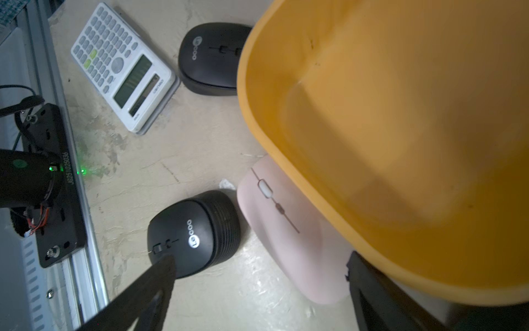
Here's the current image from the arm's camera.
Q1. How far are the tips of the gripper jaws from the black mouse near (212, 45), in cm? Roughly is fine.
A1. 17cm

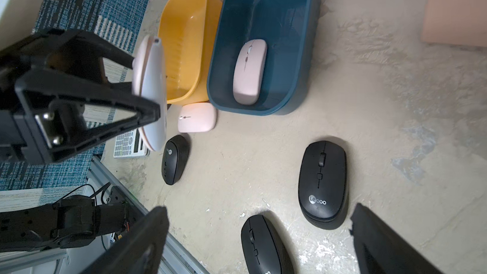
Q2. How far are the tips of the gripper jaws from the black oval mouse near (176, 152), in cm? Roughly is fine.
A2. 36cm

